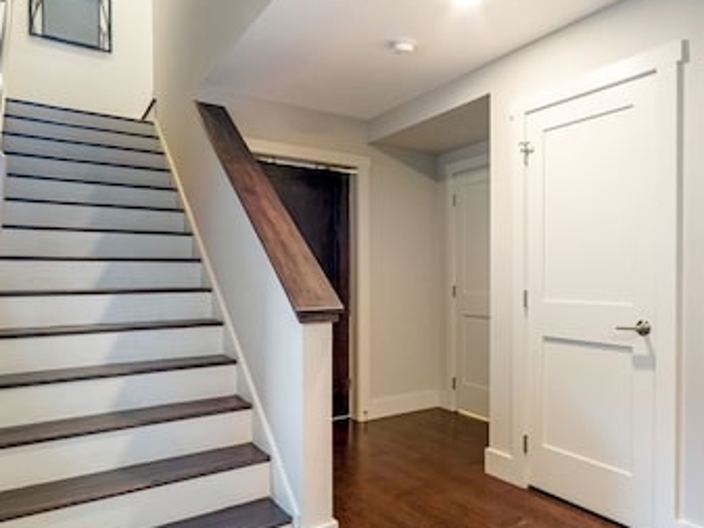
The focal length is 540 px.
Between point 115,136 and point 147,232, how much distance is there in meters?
1.26

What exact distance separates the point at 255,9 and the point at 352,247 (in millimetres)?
1970

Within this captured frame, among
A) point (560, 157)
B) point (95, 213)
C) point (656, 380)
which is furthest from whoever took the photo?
point (95, 213)

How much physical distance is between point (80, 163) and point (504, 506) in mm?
3416

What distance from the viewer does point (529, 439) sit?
8.76 feet

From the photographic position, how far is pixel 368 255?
13.6 ft

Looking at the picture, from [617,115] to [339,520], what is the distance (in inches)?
85.7

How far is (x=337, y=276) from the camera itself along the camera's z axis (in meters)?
4.27

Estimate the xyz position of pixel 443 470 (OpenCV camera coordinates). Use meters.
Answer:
(0.54, 1.16, 2.98)

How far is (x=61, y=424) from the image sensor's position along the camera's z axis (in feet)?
7.80

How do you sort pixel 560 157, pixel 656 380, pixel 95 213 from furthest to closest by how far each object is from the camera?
pixel 95 213, pixel 560 157, pixel 656 380

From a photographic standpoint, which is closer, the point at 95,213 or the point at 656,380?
the point at 656,380

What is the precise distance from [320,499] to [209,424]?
0.63 meters

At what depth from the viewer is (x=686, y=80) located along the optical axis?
75.0 inches

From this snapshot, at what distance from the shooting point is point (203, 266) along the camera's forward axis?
11.1ft

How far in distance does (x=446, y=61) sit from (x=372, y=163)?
1.35 metres

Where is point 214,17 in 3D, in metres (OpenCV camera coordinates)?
(-0.71, -1.36, 3.19)

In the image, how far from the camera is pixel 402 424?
3.94m

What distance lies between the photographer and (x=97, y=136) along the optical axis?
444cm

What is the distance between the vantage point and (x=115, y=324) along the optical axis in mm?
2881

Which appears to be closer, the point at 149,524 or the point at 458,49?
the point at 149,524

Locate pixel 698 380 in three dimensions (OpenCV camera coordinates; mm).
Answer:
(1337, 452, 1866)

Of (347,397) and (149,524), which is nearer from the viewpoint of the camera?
(149,524)
